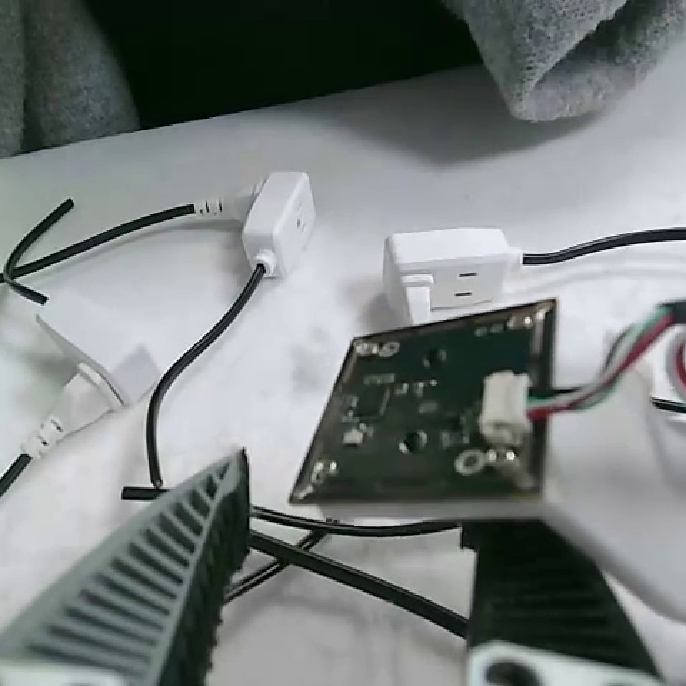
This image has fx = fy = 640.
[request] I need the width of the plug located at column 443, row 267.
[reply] 31 mm.
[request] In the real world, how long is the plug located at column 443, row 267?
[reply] 49 mm.
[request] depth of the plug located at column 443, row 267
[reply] 249 mm.
